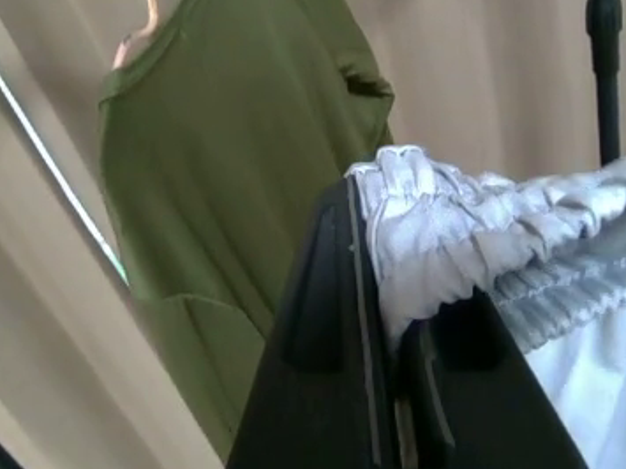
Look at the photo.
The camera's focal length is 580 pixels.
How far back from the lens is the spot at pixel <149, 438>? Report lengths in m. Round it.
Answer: 0.85 m.
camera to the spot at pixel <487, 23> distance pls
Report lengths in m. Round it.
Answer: 0.72 m.
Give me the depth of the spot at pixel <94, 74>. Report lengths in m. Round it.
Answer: 0.58 m.
